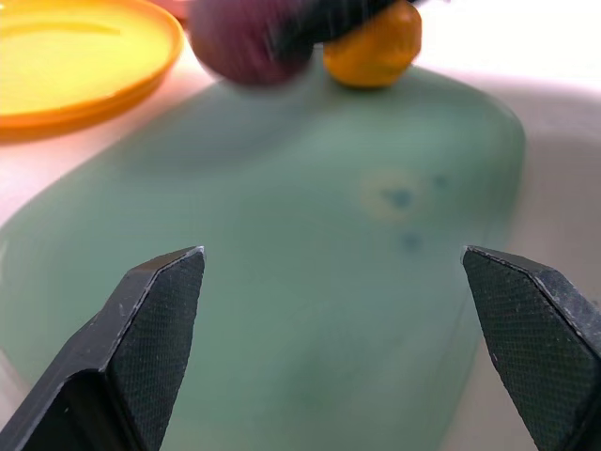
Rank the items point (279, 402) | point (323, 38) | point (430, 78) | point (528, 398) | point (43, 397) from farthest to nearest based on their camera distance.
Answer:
1. point (430, 78)
2. point (323, 38)
3. point (279, 402)
4. point (528, 398)
5. point (43, 397)

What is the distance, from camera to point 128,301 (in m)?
0.067

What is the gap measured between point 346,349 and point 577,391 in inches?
3.39

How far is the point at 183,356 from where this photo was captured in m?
0.082

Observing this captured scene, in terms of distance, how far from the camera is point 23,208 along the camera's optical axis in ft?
0.586

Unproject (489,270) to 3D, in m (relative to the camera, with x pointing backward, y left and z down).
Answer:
(-0.088, -0.045, 0.010)

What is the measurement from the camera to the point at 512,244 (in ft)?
0.598

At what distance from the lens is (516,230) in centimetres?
18.9

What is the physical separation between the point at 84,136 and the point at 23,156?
0.034 meters

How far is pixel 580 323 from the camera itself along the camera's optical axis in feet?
0.203

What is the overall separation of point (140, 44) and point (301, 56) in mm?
200

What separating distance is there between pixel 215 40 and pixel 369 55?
0.116 meters

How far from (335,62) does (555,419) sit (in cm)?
23.9

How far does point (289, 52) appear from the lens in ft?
0.511

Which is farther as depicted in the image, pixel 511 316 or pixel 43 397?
pixel 511 316

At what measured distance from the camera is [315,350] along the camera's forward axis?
137 millimetres

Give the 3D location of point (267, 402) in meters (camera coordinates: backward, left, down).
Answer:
(-0.120, 0.011, 0.057)

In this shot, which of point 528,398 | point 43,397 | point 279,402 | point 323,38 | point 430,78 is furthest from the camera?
point 430,78

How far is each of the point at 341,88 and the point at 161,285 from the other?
234mm

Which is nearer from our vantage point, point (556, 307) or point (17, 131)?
point (556, 307)

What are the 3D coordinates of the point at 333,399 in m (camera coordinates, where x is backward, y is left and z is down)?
(-0.125, -0.011, 0.059)

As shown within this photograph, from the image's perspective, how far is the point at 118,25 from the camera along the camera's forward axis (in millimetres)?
311

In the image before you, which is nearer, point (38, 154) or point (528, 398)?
point (528, 398)
